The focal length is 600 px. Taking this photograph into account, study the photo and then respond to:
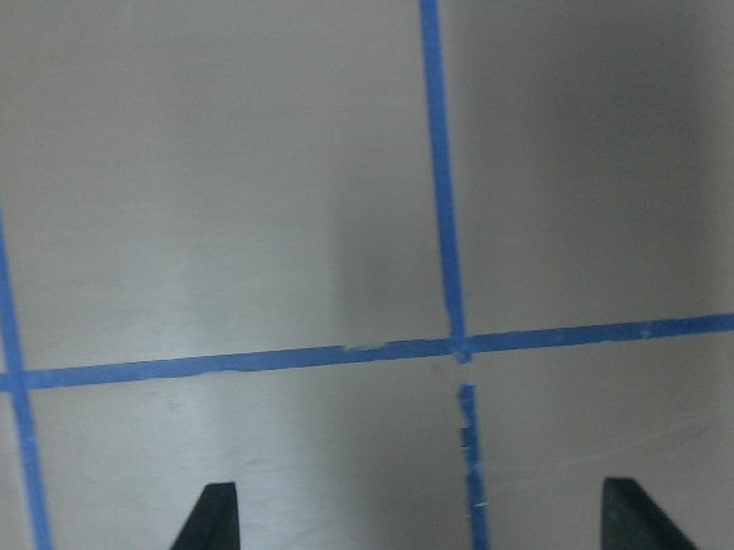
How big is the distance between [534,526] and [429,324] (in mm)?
130

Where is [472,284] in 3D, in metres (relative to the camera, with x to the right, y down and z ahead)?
(0.058, 0.005, 0.326)

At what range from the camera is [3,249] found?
12.38 inches

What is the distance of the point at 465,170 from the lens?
1.055 feet

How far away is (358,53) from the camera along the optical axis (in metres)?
0.32

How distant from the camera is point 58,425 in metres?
0.32

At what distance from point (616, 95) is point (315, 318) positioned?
0.20m

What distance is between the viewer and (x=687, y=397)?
0.33 m

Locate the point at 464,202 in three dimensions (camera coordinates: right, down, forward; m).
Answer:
(0.053, -0.039, 0.323)

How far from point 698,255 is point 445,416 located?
0.546 feet

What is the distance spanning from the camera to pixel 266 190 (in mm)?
318

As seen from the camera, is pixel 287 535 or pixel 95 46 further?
pixel 287 535

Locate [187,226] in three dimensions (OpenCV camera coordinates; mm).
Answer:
(-96, -26, 318)

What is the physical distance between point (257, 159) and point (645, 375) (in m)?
0.24

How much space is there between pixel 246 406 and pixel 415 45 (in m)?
0.21

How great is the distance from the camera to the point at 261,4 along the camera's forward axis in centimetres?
31.1

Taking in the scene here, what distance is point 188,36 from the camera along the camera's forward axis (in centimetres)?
31.1

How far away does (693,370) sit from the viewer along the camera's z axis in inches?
13.12

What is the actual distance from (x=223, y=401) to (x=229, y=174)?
0.403ft
